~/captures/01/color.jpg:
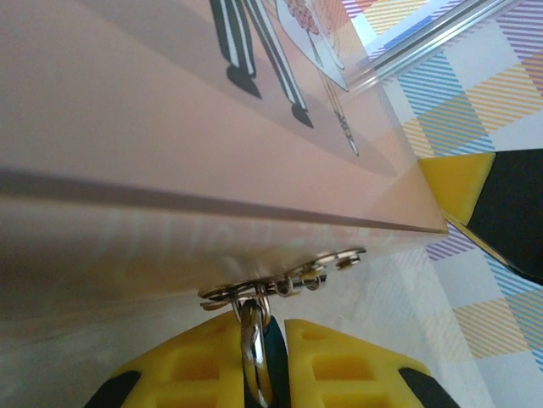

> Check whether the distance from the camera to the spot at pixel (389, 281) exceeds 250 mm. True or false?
true
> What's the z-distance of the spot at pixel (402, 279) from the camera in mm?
approximately 375 mm
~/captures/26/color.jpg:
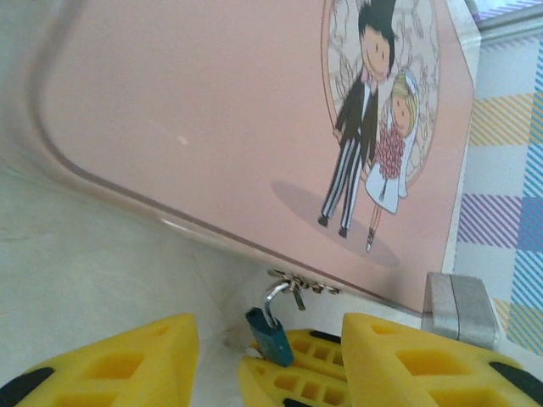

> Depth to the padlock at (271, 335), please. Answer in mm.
approximately 160 mm
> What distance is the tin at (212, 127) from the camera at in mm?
approximately 83 mm
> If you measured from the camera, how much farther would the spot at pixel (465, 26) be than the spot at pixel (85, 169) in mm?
approximately 430 mm
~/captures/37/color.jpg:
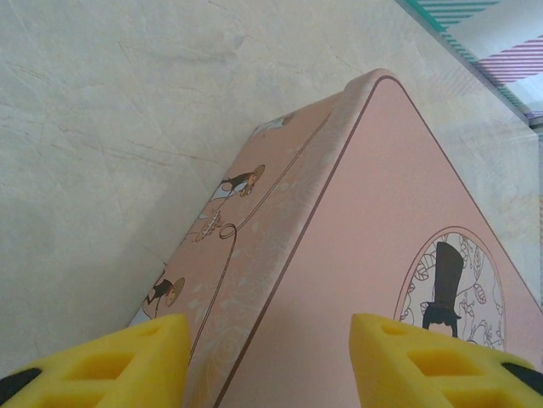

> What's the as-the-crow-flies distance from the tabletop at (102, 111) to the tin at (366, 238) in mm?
approximately 126 mm
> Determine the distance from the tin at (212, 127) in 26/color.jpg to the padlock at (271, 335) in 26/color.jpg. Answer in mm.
approximately 114 mm
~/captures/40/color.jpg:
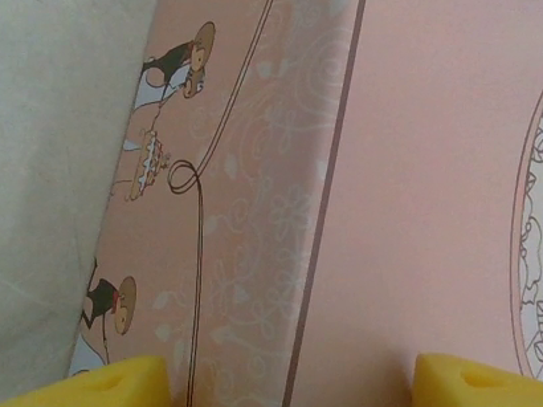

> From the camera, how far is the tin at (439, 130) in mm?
approximately 98 mm
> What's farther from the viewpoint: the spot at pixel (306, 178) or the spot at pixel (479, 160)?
the spot at pixel (479, 160)
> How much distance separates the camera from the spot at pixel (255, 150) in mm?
approximately 92 mm
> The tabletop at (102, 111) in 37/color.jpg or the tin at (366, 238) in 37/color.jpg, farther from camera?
the tabletop
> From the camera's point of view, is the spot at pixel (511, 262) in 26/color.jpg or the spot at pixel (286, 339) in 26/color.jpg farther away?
the spot at pixel (511, 262) in 26/color.jpg
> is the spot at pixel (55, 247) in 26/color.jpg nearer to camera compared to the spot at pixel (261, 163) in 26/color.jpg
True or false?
false
